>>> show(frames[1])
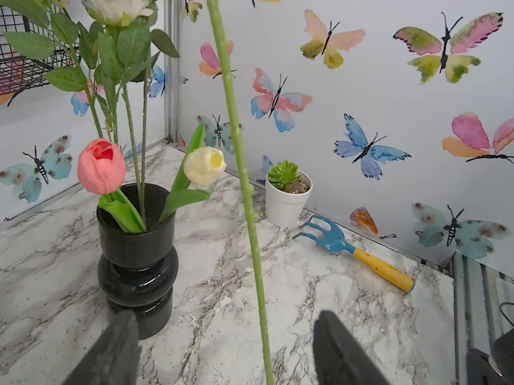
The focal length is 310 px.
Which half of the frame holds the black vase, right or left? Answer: left
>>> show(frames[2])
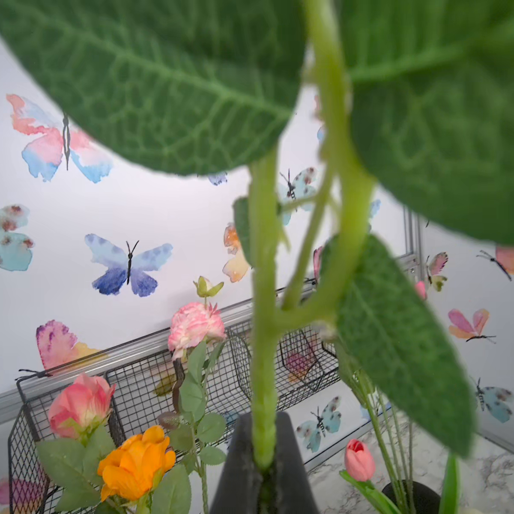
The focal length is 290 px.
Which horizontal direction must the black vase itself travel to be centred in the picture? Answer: left
